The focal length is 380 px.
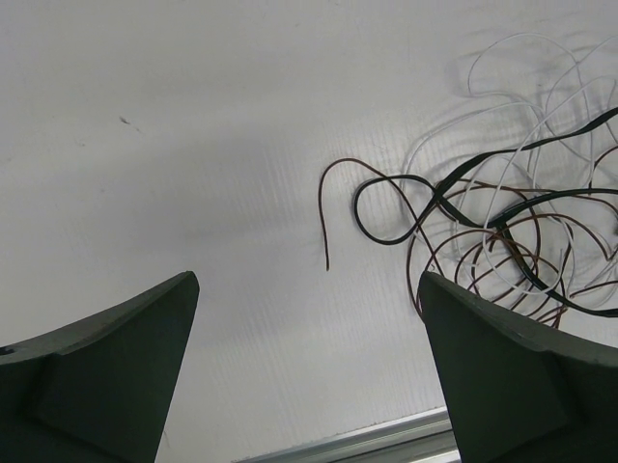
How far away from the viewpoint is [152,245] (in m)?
0.27

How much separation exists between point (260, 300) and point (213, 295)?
0.111 ft

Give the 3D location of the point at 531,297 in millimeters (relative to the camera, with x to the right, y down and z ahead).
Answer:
(170, 46, 290)

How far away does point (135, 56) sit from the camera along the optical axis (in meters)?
0.25

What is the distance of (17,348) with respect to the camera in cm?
7.7

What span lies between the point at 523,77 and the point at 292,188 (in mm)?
183

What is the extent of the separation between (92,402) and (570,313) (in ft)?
1.08

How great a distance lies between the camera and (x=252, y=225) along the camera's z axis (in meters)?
0.27

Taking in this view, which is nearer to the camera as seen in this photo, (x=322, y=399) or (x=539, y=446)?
(x=539, y=446)

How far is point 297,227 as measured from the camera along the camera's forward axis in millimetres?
273

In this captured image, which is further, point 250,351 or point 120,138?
point 250,351

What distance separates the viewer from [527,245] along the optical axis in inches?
11.17

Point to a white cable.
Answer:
[526,49]

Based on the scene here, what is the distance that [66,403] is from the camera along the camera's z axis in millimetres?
72

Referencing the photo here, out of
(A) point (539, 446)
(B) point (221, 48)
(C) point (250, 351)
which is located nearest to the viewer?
(A) point (539, 446)

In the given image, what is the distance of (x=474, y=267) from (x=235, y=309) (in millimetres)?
181

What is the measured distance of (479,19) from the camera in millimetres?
259

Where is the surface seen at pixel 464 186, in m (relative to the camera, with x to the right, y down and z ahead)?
(0.112, -0.037, 0.275)
